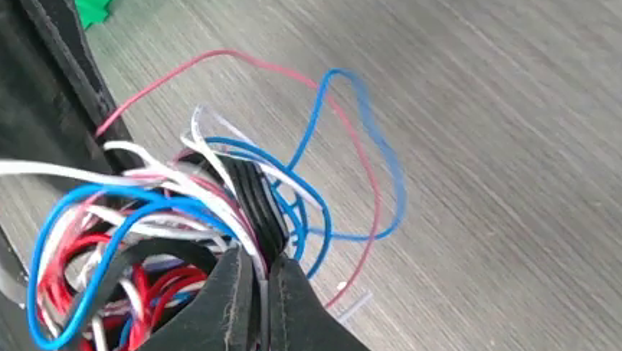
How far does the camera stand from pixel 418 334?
1.060 feet

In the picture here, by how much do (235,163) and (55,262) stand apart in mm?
52

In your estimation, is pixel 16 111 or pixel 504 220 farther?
pixel 504 220

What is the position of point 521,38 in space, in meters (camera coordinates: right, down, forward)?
(0.102, -0.067, 0.311)

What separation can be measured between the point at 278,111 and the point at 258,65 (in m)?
0.032

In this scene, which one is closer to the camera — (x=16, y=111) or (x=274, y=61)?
(x=16, y=111)

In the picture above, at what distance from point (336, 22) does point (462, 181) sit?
114 millimetres

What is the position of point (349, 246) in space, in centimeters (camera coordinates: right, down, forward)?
(2.0, 3.9, 34.3)

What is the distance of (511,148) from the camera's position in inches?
12.21

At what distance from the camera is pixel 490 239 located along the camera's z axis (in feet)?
1.022

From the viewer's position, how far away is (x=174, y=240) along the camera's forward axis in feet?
0.460

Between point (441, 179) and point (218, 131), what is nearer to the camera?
point (441, 179)

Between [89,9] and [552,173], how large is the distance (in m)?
0.304

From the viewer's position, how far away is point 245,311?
104mm

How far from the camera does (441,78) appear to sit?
0.327 m

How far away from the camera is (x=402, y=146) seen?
33.4 centimetres

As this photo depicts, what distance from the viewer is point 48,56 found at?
150 millimetres

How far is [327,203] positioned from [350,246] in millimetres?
27

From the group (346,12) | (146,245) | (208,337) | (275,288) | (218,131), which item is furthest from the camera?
(218,131)

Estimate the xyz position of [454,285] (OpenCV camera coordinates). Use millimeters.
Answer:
(72, 56, 317)

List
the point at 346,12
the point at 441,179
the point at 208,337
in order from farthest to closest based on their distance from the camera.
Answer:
the point at 346,12 → the point at 441,179 → the point at 208,337

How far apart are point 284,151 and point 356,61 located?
66mm

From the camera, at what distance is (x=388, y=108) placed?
338 millimetres
